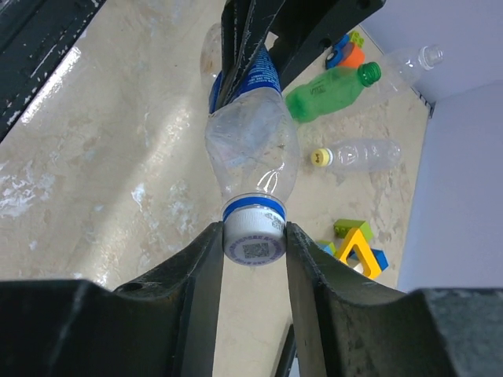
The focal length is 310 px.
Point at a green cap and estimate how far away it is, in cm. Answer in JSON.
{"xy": [369, 72], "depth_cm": 40.4}
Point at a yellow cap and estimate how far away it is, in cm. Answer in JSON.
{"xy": [318, 157], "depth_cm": 50.6}
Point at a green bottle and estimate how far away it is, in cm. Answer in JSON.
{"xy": [330, 90], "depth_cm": 44.0}
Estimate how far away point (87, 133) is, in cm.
34.6
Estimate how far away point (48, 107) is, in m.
0.33
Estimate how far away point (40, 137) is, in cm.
32.0
